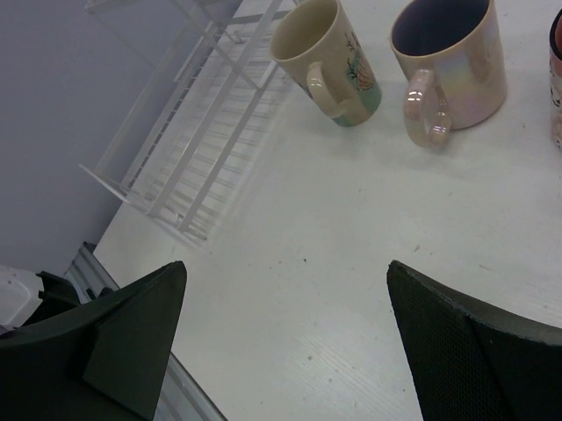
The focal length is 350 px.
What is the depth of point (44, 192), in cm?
68.3
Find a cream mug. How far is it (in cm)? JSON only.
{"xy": [333, 54], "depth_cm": 35.9}
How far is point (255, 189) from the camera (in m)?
0.520
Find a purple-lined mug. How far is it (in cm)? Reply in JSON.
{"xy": [452, 61], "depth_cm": 28.7}
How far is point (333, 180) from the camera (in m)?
0.441
